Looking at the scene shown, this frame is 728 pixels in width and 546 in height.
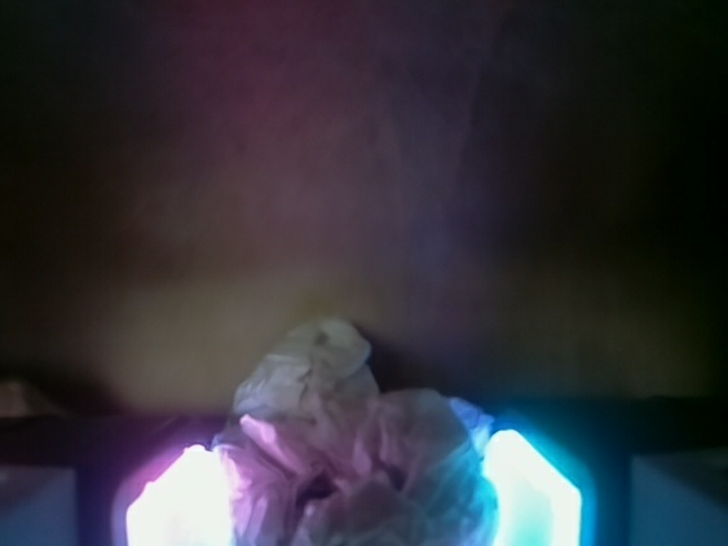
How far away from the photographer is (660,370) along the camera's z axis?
3.42 inches

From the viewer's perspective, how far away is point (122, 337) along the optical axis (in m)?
0.08

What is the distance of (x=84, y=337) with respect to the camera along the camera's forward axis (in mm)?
82

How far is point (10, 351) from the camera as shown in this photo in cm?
8.1

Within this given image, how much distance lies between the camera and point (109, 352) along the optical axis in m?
0.08
